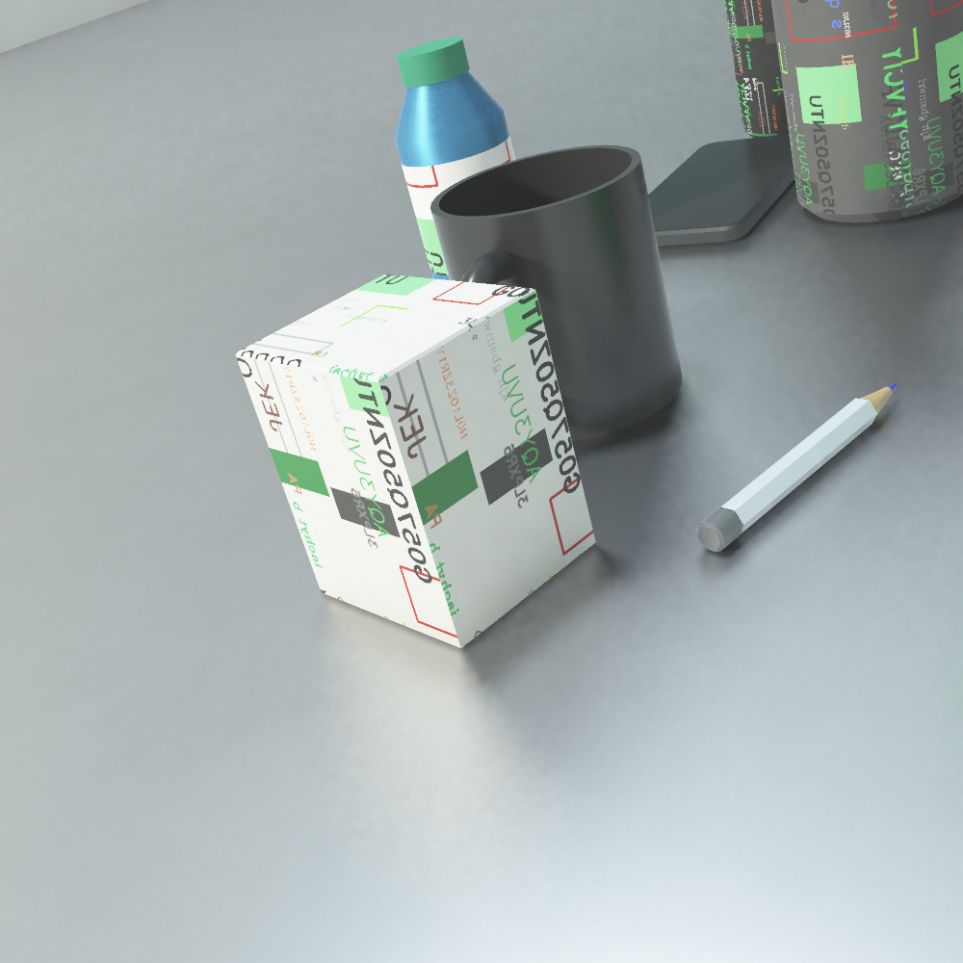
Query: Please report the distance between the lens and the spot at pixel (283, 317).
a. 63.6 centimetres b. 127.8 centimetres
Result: a.
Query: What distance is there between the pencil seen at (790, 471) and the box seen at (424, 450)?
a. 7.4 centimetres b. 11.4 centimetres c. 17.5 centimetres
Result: b.
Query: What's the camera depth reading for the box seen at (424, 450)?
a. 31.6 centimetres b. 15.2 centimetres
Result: a.
